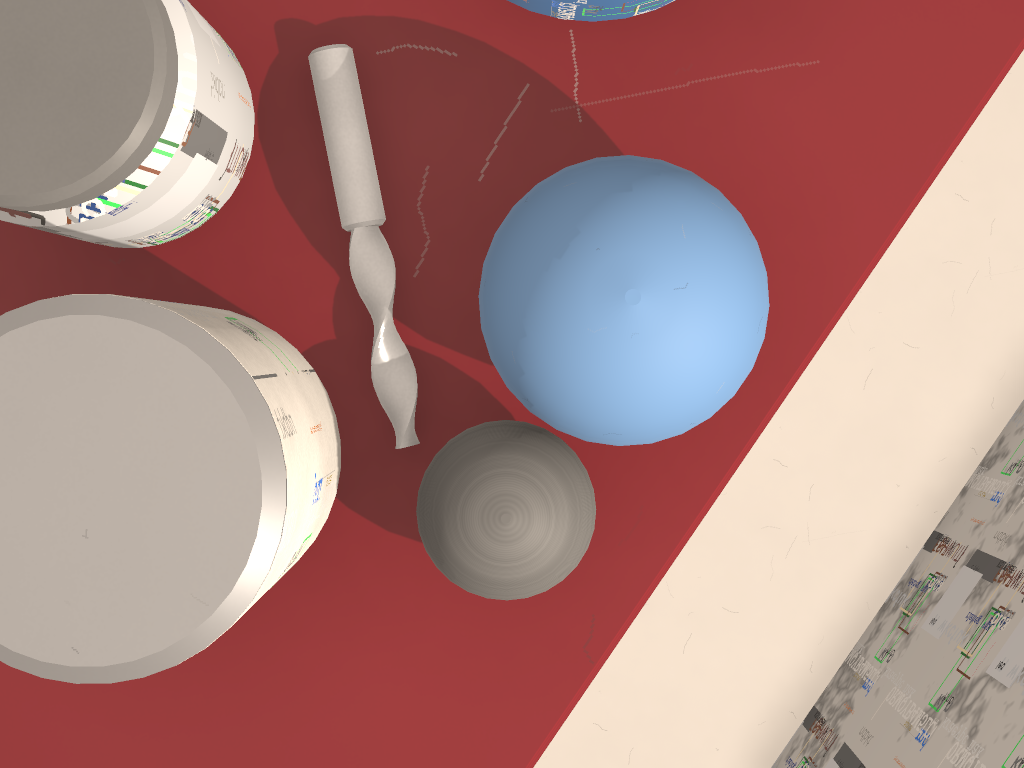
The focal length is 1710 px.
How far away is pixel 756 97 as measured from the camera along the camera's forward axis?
0.426 meters

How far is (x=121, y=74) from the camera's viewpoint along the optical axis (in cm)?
32.5

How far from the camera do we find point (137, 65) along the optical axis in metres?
0.325

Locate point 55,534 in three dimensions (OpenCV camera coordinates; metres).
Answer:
(-0.085, 0.028, 0.319)

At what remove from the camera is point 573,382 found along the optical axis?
369 millimetres

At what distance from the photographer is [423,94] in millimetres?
426

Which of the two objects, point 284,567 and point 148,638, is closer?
point 148,638

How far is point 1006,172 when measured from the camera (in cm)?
134.9

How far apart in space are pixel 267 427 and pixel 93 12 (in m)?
0.086

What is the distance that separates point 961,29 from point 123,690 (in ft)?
0.878

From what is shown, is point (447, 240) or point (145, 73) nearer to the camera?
point (145, 73)

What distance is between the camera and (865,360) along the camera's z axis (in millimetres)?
1353

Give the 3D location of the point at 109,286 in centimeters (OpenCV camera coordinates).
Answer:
(-10.1, -2.4, 42.8)

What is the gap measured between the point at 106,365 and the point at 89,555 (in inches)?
1.40

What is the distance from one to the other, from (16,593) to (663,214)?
0.505ft

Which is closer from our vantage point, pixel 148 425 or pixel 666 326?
pixel 148 425

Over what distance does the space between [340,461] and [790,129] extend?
0.139 m

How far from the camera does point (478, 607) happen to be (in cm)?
42.9

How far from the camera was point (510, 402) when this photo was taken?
428mm

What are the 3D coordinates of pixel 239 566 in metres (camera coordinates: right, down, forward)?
(-0.051, 0.034, 0.319)

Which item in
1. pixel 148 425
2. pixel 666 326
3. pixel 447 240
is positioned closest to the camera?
pixel 148 425

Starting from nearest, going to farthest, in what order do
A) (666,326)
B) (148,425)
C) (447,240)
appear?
(148,425) < (666,326) < (447,240)

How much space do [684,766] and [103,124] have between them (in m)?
1.115
